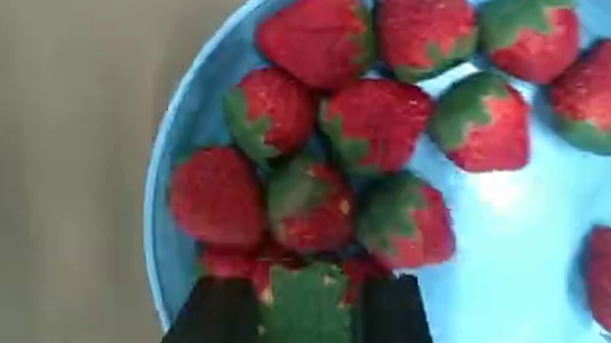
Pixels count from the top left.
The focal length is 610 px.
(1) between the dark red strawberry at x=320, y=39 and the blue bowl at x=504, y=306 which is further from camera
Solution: The blue bowl
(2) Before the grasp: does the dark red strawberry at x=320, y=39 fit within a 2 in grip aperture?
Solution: Yes
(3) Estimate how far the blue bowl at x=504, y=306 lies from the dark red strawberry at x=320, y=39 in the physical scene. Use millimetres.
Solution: About 117 mm
